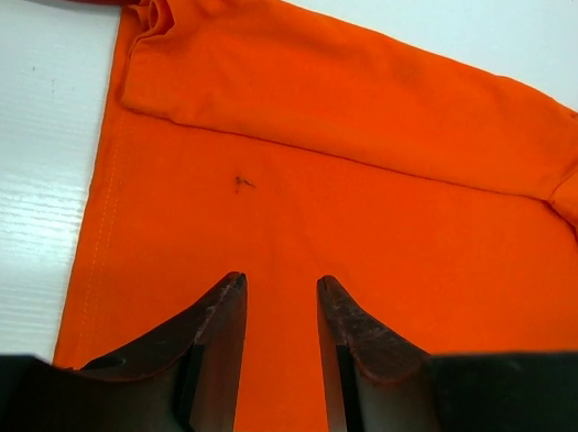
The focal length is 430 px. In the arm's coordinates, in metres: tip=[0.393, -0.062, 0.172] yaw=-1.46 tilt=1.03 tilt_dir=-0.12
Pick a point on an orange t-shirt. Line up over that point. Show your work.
Orange t-shirt: at (287, 146)
Where the gripper would land: (209, 277)
Error right in the image ≈ 0.055 m
Error up in the image ≈ 0.097 m
Image right, in the arm's axes = (cos(yaw), sin(yaw)) = (cos(-1.46), sin(-1.46)) = (0.111, -0.994)
Image up, in the arm's axes = (-sin(yaw), cos(yaw)) = (0.994, 0.111)
Move = error right · image right + error up · image up = 0.055 · (0.111, -0.994) + 0.097 · (0.994, 0.111) = (0.103, -0.044) m
Goal = tip + move = (0.393, -0.062) + (0.103, -0.044) = (0.496, -0.106) m
Length of the move = √(0.103² + (-0.044)²) = 0.112 m
Lined up before moving (within 0.02 m)? 0.112 ≥ 0.02, so no
